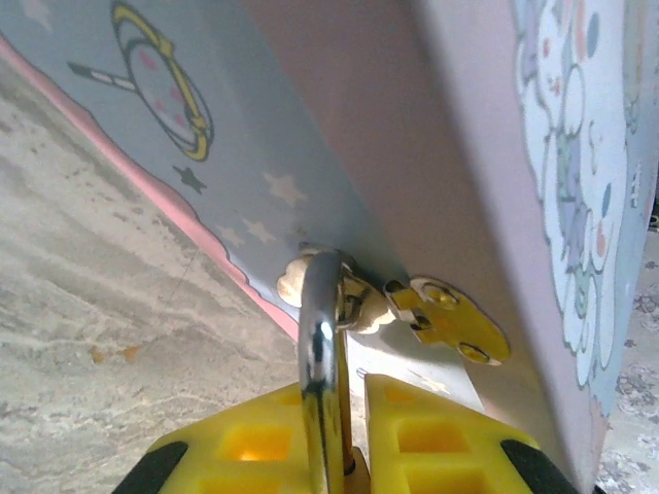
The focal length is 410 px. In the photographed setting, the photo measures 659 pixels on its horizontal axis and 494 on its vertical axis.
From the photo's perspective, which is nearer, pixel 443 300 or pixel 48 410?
pixel 443 300

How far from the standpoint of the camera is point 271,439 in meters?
0.069

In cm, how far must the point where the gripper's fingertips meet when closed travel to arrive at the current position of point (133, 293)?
5.8

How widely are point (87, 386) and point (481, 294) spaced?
0.310 feet

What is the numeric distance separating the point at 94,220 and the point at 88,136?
0.068 ft

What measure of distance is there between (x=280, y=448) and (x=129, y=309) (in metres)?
0.061

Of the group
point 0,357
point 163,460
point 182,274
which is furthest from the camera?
point 182,274

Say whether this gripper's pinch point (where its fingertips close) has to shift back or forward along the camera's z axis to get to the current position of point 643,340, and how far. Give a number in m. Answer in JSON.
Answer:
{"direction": "forward", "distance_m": 0.442}

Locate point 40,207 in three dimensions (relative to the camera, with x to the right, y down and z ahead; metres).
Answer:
(-0.063, -0.009, 0.085)

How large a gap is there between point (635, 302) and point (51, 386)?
26.40 inches

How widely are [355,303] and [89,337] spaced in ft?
0.221

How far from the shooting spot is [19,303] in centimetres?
8.5

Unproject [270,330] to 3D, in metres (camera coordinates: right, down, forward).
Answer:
(-0.021, 0.027, 0.133)

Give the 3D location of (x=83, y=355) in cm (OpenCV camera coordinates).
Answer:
(-6.0, 2.6, 9.6)

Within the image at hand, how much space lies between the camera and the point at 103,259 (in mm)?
95

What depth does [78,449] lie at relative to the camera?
0.099 metres

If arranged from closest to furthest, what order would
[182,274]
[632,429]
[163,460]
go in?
1. [163,460]
2. [182,274]
3. [632,429]

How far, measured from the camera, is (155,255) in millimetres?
104

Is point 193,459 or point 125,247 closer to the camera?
point 193,459

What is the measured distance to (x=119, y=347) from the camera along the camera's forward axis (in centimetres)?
10.1

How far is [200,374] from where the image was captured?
0.118 meters

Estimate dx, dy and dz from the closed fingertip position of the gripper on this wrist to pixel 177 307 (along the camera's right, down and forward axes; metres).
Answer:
(-0.044, -0.019, 0.017)

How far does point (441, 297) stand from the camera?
2.53 inches

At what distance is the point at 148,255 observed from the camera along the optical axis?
10.2 centimetres

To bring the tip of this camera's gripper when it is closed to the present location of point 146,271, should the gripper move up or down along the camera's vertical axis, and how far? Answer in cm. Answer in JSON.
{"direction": "up", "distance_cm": 2.9}

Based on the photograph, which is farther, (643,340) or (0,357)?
(643,340)
